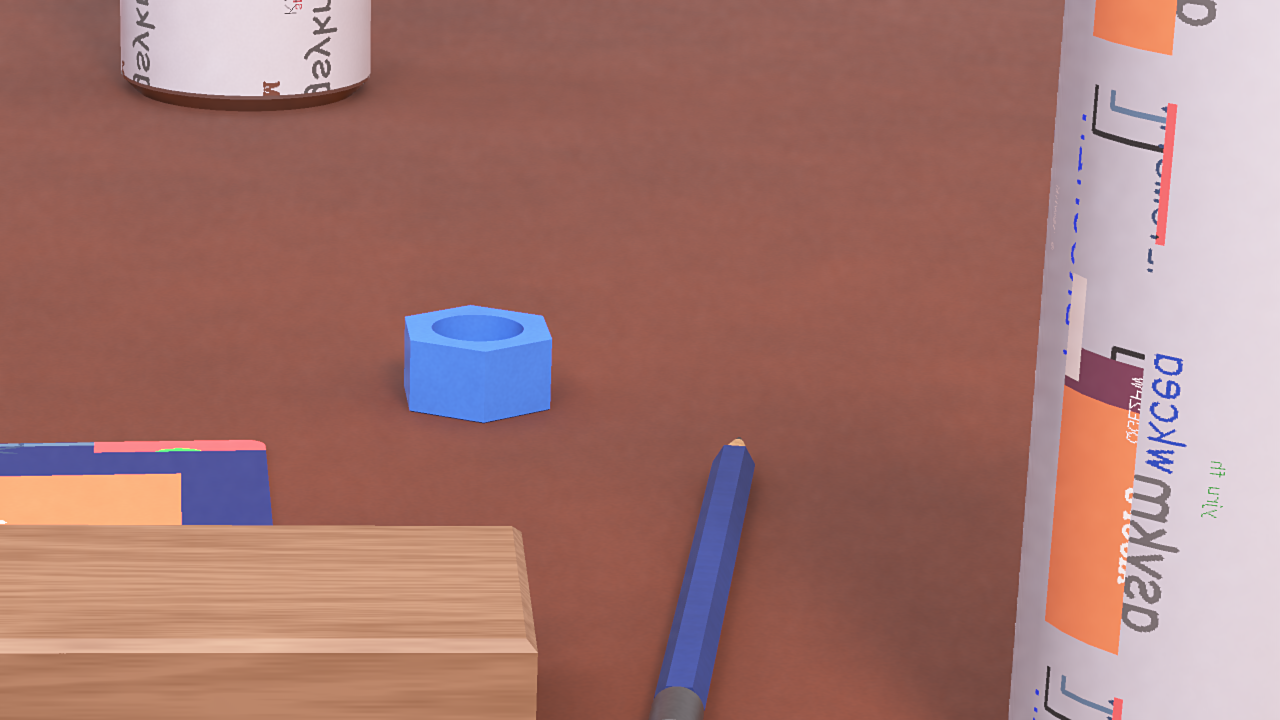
Operator: what depth is the nut at <477, 364> at
Answer in millimetres. Digits only.
Robot: 529
Operator: distance camera the spot at <1069, 202>
Answer in millimetres. Digits only.
Robot: 362
Operator: Can you measure the nut at <477, 364> to the spot at <1069, 202>? Answer in millimetres. Digits only.
Robot: 188
Operator: i need the depth for the spot at <691, 584>
Answer in millimetres. Digits only.
Robot: 442
Operator: Compared with the spot at <304, 275>, is the spot at <1116, 11> farther from the camera?
Robot: nope
Operator: Report the depth difference of the spot at <182, 121> with respect to the spot at <910, 646>. Answer in millimetres. Digits only.
Robot: 314
